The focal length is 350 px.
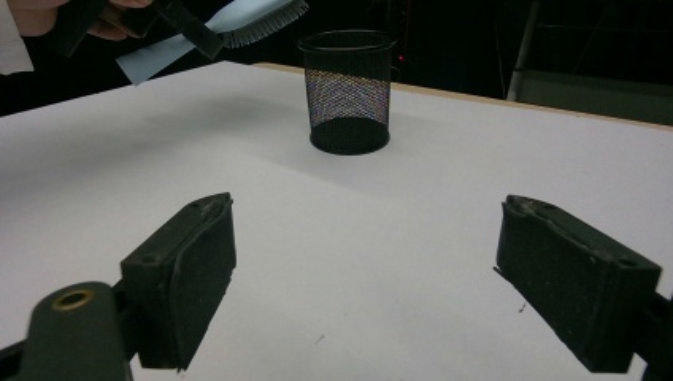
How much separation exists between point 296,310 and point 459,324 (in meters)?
0.086

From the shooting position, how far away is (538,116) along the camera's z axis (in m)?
0.397

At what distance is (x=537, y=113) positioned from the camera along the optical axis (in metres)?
0.406

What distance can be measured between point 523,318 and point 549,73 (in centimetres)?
164.0

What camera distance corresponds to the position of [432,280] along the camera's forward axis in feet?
0.658

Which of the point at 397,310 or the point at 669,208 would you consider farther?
the point at 669,208

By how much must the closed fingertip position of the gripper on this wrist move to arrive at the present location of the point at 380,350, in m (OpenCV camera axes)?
(0.013, 0.071, 0.054)

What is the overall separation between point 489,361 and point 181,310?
0.149 m

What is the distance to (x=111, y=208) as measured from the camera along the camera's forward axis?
0.271 m

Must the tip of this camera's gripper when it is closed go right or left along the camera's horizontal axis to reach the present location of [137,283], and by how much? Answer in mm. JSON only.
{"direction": "left", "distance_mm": 45}

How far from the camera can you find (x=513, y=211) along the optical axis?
91mm

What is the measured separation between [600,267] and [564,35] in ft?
6.074

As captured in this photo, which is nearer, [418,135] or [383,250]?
[383,250]

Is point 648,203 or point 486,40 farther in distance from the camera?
point 486,40

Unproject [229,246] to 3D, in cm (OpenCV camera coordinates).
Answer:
(-2.8, 1.5, 9.0)

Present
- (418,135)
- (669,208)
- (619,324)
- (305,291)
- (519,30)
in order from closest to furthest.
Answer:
(619,324) → (305,291) → (669,208) → (418,135) → (519,30)

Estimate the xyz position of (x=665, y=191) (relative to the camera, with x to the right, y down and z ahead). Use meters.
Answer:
(0.257, 0.001, 0.268)

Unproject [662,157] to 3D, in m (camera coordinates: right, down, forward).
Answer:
(0.296, -0.029, 0.311)

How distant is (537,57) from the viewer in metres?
1.600

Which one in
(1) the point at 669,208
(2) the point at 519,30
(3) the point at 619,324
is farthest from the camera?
(2) the point at 519,30

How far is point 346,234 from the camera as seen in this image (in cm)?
23.8

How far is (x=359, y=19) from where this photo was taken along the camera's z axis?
1583 millimetres

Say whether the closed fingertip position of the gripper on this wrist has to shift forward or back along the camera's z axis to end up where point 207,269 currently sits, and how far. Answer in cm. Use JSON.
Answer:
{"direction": "back", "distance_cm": 3.5}

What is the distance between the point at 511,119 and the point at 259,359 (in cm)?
36.8

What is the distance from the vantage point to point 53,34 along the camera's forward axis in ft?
0.983

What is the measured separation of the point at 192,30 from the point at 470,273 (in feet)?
1.112

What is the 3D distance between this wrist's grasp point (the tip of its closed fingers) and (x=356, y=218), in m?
0.140
